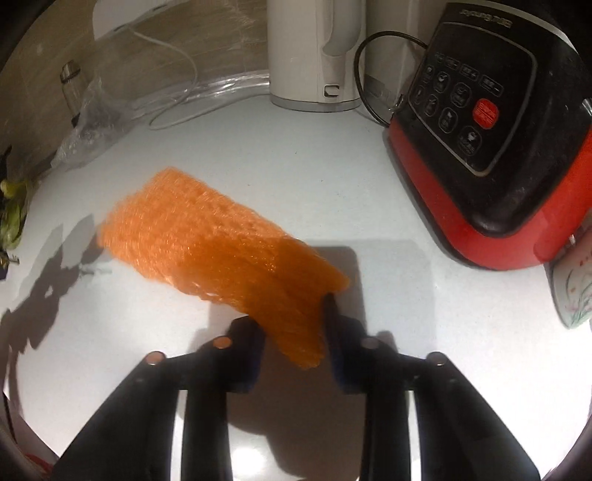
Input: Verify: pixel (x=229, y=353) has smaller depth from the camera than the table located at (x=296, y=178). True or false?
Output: true
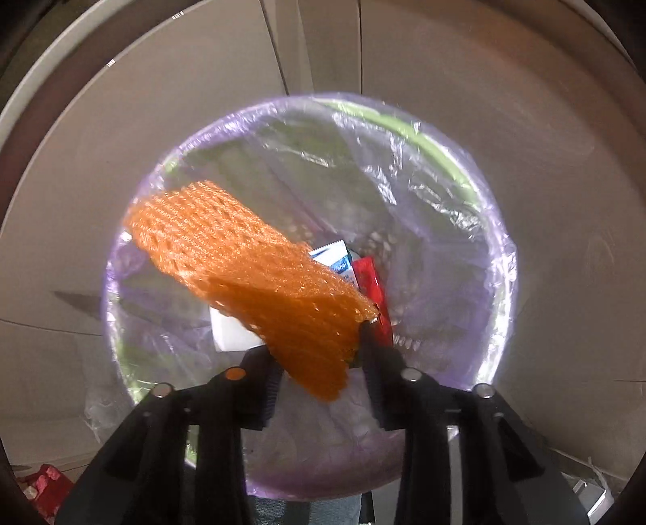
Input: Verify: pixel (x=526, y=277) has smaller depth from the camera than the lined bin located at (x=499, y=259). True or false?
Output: false
